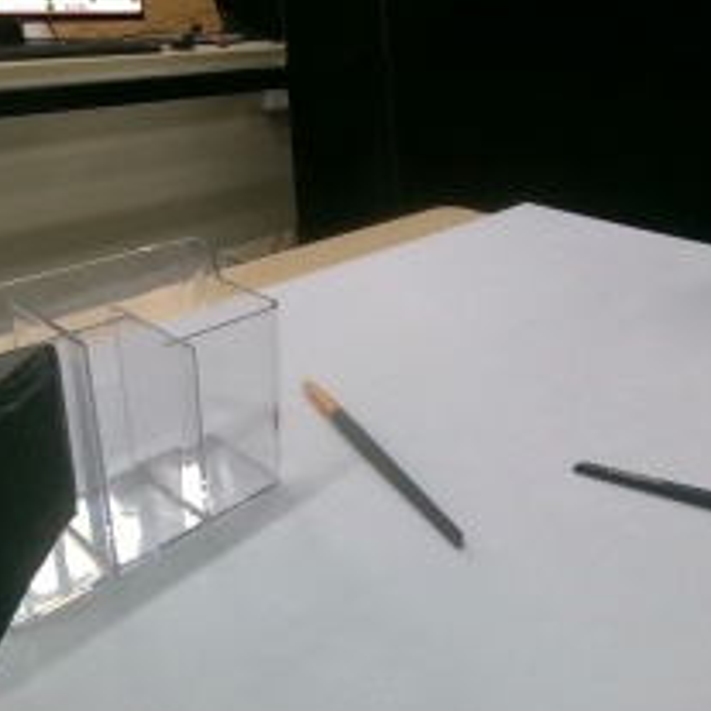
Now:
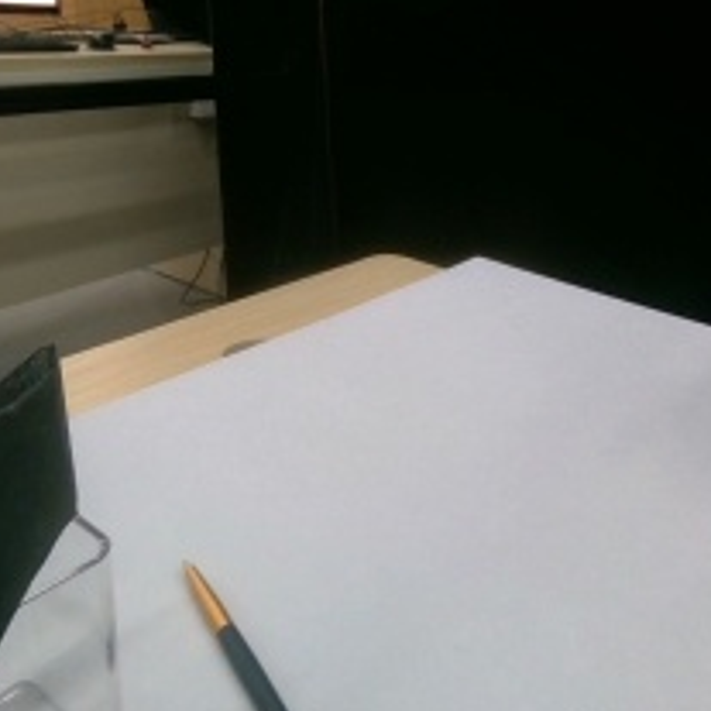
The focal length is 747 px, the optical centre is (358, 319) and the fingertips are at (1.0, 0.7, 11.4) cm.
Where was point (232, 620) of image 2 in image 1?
[340, 406]
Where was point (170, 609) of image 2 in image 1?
[298, 407]
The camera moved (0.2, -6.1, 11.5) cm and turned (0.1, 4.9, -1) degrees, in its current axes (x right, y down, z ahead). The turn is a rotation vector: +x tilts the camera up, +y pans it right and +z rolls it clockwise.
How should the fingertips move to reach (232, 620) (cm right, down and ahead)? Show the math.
Match in image 1: (340, 406)
Lens distortion: small
Corrected for the turn = (340, 406) rotated by (-0.1, -4.9, 1) degrees = (274, 407)
Shift in y = 407 - 620 = -213 px
Pixels from centre = 407 - 319 = 88 px
Depth = (focal length × move down - pixels from centre × move ahead) / shift = (747 × (-6.1) - 88 × 11.5) / (-213) = (-4556.7 - 1012) / (-213) = -5568.7 / (-213) = 26.1 cm
Right of the camera = (x - centre x) × depth / focal length = (232 - 358) × 26.1 / 747 = -4.4 cm
Down from the camera = (y - centre y) × depth / focal length = (620 - 319) × 26.1 / 747 = 10.5 cm
Offset = (right, down, depth) - fingertips = (-4.4, 10.5, 26.1) - (1.0, 0.7, 11.4) = (-5.4, 9.8, 14.7) cm
Would closing now pinch that exact spot? no
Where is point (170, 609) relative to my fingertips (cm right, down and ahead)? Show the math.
Match in image 1: (298, 407)
Lens distortion: small
Corrected for the turn = (298, 407) rotated by (-0.1, -4.9, 1) degrees = (232, 408)
Shift in y = 408 - 609 = -201 px
Pixels from centre = 408 - 319 = 89 px
Depth = (focal length × move down - pixels from centre × move ahead) / shift = (747 × (-6.1) - 89 × 11.5) / (-201) = (-4556.7 - 1023.5) / (-201) = -5580.2 / (-201) = 27.8 cm
Right of the camera = (x - centre x) × depth / focal length = (170 - 358) × 27.8 / 747 = -7.0 cm
Down from the camera = (y - centre y) × depth / focal length = (609 - 319) × 27.8 / 747 = 10.8 cm
Offset = (right, down, depth) - fingertips = (-7.0, 10.8, 27.8) - (1.0, 0.7, 11.4) = (-8.0, 10.1, 16.4) cm
Would closing now pinch that exact spot? no
